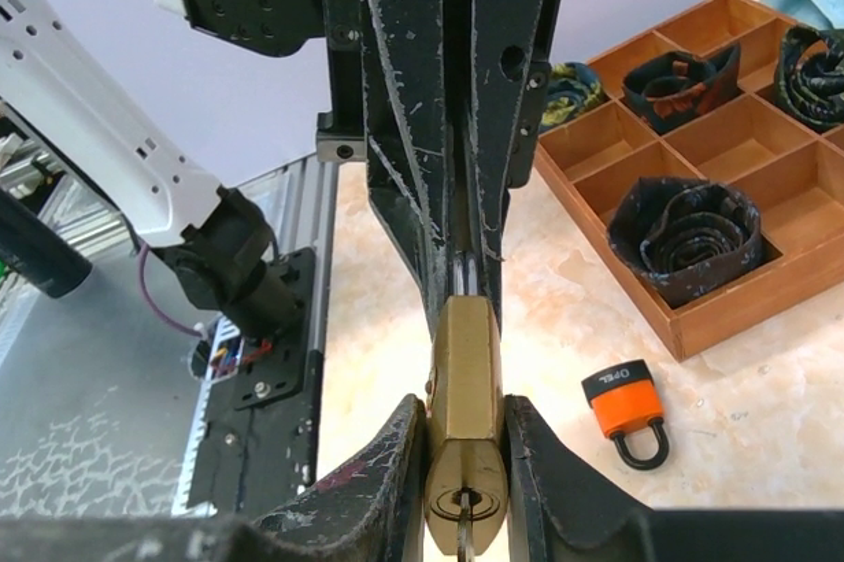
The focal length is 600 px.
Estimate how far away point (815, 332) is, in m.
0.392
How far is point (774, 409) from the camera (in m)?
0.371
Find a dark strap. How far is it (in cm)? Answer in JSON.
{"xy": [833, 84], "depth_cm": 43.2}
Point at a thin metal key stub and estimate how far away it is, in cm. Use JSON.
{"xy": [466, 495], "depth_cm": 11.9}
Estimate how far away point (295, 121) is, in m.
0.778
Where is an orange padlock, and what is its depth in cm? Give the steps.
Location: (624, 402)
Endpoints: (612, 368), (647, 469)
Apparent size = sqrt((647 - 612)**2 + (469 - 368)**2) = 107 px
Physical size ~ 6.9 cm
Distance = focal length * physical size / apparent size = 600 * 6.9 / 107 = 38.7 cm
